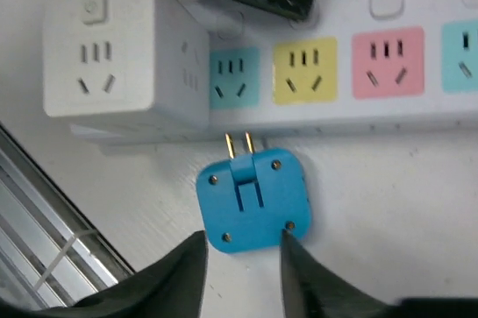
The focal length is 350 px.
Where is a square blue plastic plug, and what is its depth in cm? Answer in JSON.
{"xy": [253, 200], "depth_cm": 20.1}
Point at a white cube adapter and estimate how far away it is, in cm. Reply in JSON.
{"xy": [116, 64], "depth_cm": 14.8}
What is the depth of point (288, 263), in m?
0.109
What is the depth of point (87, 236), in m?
0.259
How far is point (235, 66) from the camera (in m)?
0.194
